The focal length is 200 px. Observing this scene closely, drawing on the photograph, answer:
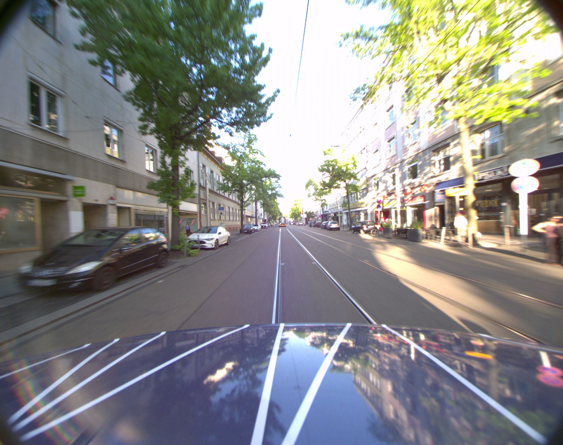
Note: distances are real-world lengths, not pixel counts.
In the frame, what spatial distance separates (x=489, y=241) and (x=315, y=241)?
10343 mm

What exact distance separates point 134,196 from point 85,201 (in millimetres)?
3421

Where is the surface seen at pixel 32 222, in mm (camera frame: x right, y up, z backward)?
(-9602, 72, -7603)

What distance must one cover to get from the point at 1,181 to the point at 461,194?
851 inches

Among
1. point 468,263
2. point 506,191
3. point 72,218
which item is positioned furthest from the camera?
point 506,191

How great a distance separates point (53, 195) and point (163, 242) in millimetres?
5867

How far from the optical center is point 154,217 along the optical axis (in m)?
16.8

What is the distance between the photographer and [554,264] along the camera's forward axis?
5958mm

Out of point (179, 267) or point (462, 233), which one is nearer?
point (179, 267)

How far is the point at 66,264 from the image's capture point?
4.79 metres

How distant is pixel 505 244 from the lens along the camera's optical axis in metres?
9.48

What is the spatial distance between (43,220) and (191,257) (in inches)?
254

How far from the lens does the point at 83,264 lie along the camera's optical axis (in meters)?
4.82

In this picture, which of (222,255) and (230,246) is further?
(230,246)

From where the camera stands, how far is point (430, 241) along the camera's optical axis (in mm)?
13034

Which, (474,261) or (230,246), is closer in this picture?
(474,261)

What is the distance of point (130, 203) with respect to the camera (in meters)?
12.6

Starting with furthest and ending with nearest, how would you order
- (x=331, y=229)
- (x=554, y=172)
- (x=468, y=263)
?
(x=331, y=229), (x=554, y=172), (x=468, y=263)

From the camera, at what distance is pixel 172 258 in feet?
30.6

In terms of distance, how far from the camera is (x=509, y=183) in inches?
467

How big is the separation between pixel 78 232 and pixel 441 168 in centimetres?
2552

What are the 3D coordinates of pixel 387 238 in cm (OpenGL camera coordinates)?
(834, -106, -1575)

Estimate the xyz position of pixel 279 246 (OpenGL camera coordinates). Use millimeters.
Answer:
(-234, -1491, -13459)
